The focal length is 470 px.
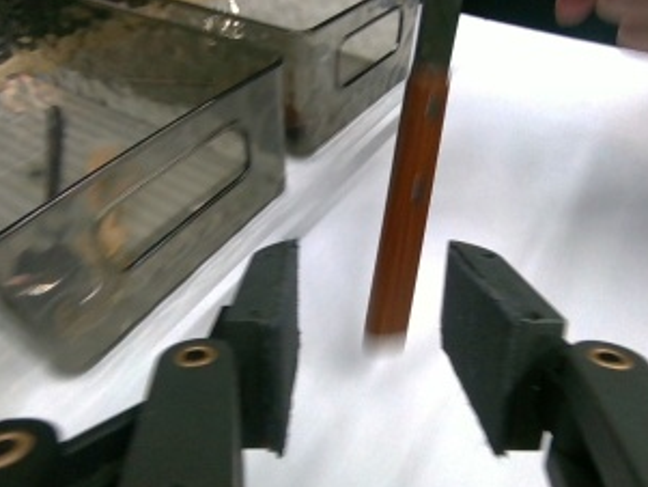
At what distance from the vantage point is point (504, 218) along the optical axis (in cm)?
26.1

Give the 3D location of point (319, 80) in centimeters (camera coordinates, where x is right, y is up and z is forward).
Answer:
(-0.2, 9.2, 26.4)

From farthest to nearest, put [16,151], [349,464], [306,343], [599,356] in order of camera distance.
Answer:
[16,151] > [306,343] > [349,464] > [599,356]

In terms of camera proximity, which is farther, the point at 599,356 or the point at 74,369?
the point at 74,369

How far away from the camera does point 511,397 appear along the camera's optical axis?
7.4cm

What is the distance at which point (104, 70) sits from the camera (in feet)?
1.023

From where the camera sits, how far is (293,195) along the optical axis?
0.269 meters

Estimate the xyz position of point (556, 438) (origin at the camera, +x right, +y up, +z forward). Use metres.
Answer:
(0.036, -0.030, 0.070)

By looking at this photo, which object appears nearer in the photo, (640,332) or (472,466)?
(472,466)

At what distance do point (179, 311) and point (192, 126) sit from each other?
3.22 inches

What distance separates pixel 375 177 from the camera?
0.282m

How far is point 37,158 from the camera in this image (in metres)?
0.286

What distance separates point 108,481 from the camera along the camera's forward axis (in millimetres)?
60

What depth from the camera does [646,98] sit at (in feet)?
1.181

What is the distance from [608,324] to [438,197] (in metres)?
0.109

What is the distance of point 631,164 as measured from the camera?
299mm

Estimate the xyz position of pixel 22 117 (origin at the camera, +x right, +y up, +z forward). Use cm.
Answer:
(-20.3, 8.5, 31.7)

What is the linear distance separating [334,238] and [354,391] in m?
0.086

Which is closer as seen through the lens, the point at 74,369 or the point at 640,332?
the point at 74,369

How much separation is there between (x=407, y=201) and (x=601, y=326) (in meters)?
0.128

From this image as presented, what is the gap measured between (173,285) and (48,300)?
61mm

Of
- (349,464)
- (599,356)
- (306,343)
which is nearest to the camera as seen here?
(599,356)

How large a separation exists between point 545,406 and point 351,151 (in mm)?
242
